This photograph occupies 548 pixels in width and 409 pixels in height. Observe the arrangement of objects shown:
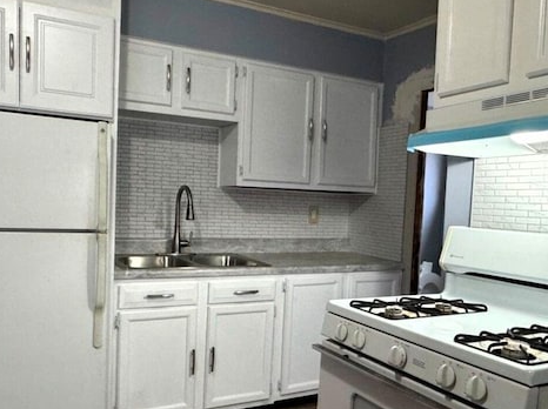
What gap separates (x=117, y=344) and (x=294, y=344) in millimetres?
1006

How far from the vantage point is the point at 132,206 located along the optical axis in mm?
3065

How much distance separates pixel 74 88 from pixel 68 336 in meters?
1.07

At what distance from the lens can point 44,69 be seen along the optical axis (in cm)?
218

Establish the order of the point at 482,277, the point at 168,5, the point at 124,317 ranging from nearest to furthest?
the point at 482,277 → the point at 124,317 → the point at 168,5

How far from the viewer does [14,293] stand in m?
2.13

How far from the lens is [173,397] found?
8.47ft

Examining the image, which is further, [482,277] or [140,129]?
[140,129]

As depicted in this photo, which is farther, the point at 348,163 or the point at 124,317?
the point at 348,163

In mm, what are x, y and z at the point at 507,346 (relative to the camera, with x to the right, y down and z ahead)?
(613, 372, 1312)

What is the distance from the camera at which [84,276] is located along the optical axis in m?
2.24

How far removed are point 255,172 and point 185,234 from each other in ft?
1.97

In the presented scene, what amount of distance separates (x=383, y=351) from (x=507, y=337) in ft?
1.16

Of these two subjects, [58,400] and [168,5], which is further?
[168,5]

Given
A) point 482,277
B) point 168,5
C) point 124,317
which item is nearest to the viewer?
point 482,277

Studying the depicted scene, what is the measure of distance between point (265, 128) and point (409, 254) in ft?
3.93

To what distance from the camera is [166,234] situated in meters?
3.16

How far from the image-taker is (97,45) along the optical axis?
2269mm

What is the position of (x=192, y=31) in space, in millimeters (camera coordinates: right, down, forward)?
(-468, -993, 3003)

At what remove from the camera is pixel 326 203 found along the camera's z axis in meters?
3.71

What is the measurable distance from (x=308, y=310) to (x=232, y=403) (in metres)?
0.67

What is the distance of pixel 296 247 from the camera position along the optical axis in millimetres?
3586

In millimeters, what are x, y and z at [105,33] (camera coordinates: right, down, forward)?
(-732, -741, 2281)
